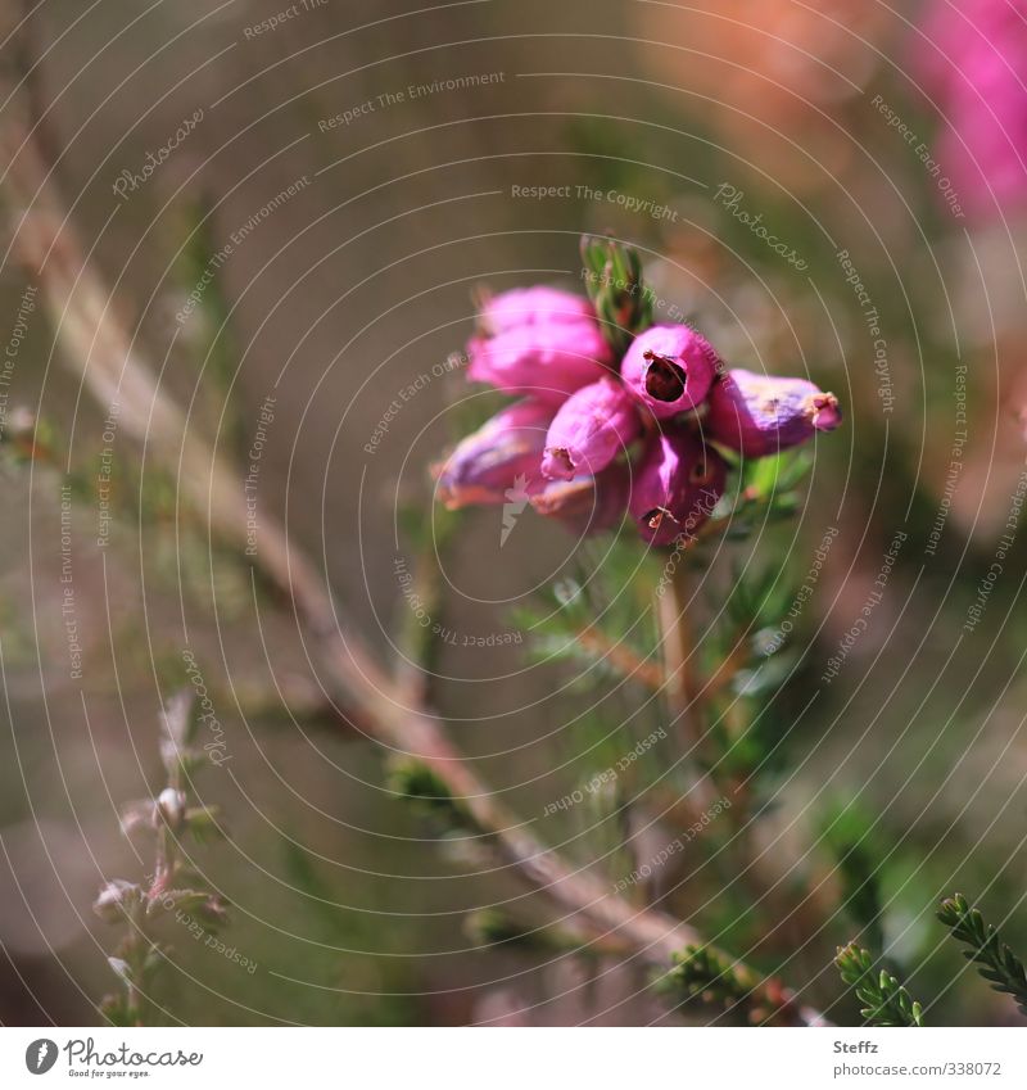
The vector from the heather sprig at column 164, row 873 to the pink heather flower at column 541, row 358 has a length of 4 centimetres.
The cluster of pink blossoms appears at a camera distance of 8 centimetres.
